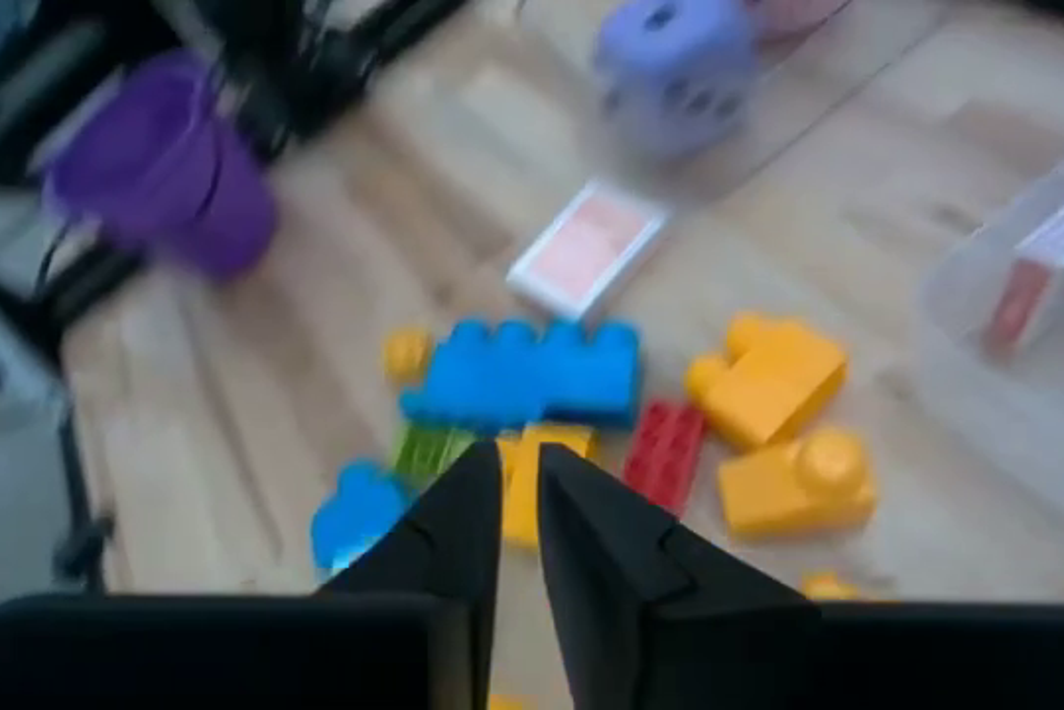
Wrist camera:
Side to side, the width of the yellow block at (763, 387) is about 6.8 cm.
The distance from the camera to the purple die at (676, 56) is 38.0 cm.
